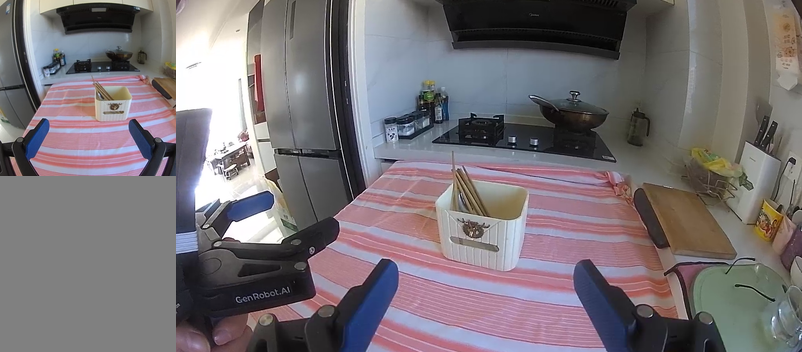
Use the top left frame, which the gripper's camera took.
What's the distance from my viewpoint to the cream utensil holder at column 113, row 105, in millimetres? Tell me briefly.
380 millimetres.
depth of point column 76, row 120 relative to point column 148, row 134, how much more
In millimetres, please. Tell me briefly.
381 millimetres more distance.
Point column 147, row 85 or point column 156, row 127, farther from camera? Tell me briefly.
Probably point column 147, row 85.
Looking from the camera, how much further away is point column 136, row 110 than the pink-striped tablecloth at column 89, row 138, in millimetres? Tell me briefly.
Something like 112 millimetres.
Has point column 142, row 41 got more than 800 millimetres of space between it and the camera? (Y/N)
Y.
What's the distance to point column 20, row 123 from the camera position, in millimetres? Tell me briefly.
Roughly 1147 millimetres from the viewpoint.
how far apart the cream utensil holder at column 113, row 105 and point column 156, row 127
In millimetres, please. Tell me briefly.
I get 260 millimetres.
